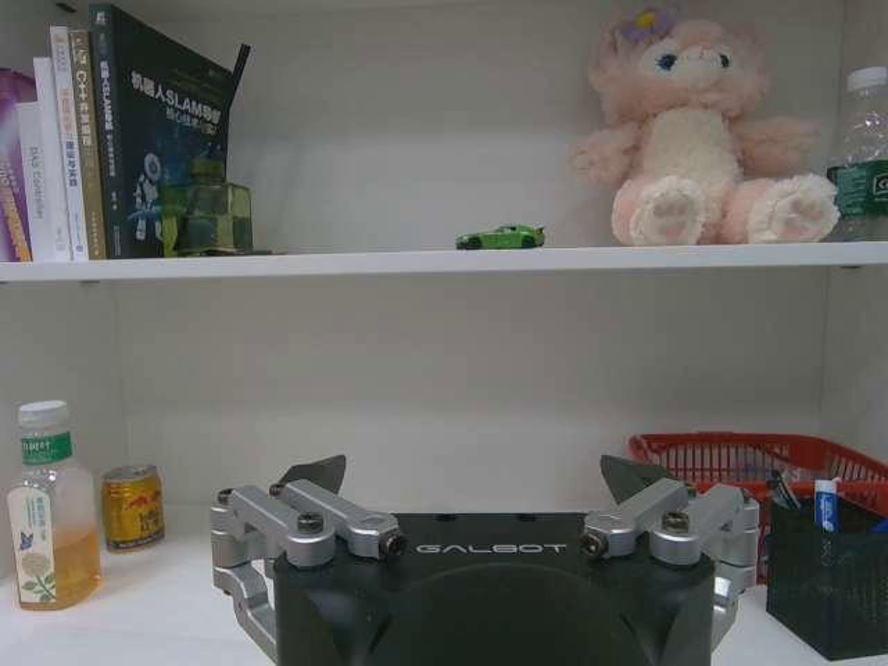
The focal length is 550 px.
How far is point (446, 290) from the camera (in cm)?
72.6
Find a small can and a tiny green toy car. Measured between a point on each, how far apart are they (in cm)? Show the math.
Small can: at (133, 507), depth ≈ 64.9 cm
Tiny green toy car: at (500, 236), depth ≈ 49.7 cm
Offset in the image plane ≈ 51.4 cm
Depth offset = 64.9 - 49.7 = 15.2 cm
Total distance = √(offset in the image plane² + depth offset²) = √(51.4² + 15.2²) = 53.6 cm
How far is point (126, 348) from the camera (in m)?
0.782
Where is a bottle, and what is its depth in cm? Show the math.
Location: (49, 507)
Edge pixels: (40, 401), (63, 608)
Size in the image = √((63 - 40)² + (608 - 401)²) = 208 px
True size ≈ 20.8 cm
Depth = focal length · true size / size in the image = 550 · 20.8 / 208 = 55.0 cm
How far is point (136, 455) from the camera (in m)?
0.799
